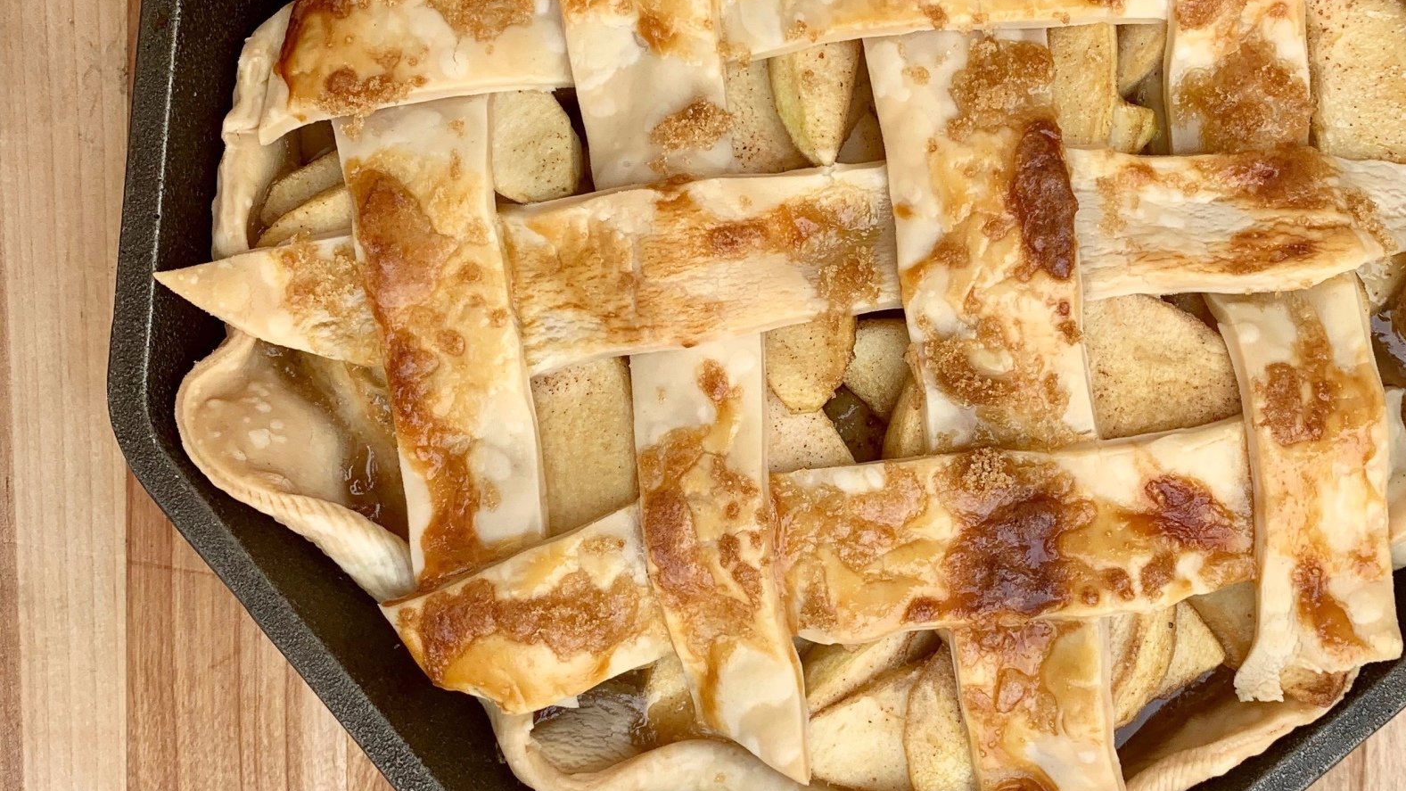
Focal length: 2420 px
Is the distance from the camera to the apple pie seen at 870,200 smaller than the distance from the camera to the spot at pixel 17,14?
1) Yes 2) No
1)
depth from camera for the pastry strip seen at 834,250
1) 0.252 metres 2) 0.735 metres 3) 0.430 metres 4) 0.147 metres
3)
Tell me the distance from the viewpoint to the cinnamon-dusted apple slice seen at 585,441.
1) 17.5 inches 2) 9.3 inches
1)
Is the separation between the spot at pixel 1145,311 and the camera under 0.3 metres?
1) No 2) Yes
1)
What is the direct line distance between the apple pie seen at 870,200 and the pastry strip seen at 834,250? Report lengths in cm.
1.1 centimetres
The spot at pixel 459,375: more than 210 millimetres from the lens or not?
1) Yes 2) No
1)
